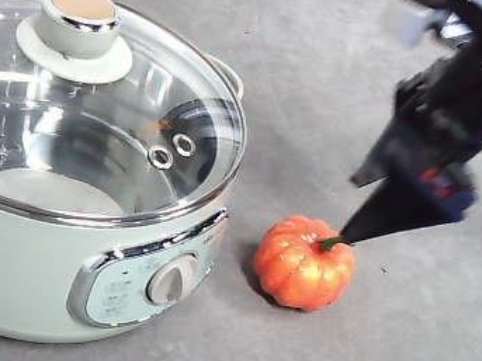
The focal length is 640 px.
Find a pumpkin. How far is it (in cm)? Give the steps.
Location: (302, 259)
Opposite edges: (269, 229), (336, 297)
Apparent size = sqrt((336 - 269)^2 + (297 - 229)^2) = 95 px
Actual size: about 7.8 cm
Distance from the camera = focal length * actual size / apparent size = 640 * 7.8 / 95 = 52.5 cm
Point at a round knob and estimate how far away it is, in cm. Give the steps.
Location: (174, 280)
Opposite edges: (148, 298), (197, 265)
Apparent size = sqrt((197 - 148)^2 + (298 - 265)^2) = 59 px
Actual size: about 3.9 cm
Distance from the camera = focal length * actual size / apparent size = 640 * 3.9 / 59 = 42.3 cm
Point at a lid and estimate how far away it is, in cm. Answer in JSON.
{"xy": [70, 132], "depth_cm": 51.5}
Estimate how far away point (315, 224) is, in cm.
54.0
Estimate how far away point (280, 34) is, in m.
0.859
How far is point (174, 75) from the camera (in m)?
0.486
